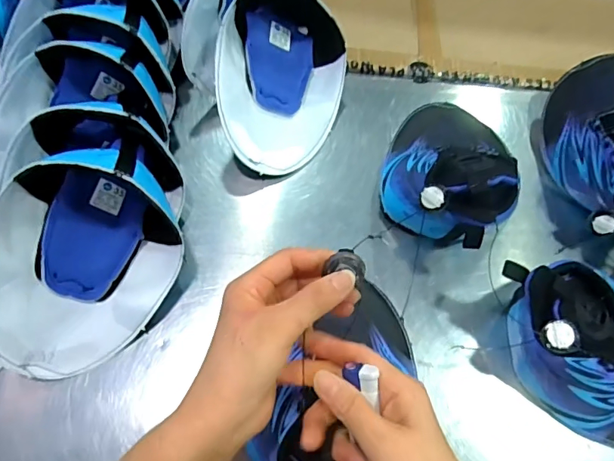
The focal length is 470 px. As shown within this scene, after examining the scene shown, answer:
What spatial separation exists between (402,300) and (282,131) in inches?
9.08

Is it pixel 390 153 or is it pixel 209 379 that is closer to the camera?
pixel 209 379

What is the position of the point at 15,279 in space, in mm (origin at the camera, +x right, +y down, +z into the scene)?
(-243, 41, 387)

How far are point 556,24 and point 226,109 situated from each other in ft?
1.617

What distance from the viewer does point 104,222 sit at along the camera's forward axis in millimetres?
432

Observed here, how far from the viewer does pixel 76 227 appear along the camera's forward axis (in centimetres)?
41.7

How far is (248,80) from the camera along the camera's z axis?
1.696 feet

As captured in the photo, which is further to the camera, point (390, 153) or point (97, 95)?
point (390, 153)

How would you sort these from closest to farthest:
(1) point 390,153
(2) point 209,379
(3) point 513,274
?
(2) point 209,379 < (3) point 513,274 < (1) point 390,153

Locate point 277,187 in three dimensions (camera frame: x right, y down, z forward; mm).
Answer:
(-33, -47, 521)

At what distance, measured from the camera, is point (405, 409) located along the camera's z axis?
10.80 inches

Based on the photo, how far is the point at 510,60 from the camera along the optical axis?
24.40 inches

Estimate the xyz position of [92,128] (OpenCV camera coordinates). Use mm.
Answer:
(-212, -100, 465)

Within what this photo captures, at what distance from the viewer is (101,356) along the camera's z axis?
0.421 meters

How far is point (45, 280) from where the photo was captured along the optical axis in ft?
1.309

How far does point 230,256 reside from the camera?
0.483m

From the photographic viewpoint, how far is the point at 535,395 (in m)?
0.423

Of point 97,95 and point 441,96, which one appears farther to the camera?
point 441,96

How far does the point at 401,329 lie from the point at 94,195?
0.315 meters

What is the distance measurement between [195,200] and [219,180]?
0.037m

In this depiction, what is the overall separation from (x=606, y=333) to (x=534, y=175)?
20.8cm

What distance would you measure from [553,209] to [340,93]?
27.7 centimetres

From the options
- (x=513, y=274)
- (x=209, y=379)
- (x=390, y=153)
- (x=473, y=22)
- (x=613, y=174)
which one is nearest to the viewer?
(x=209, y=379)
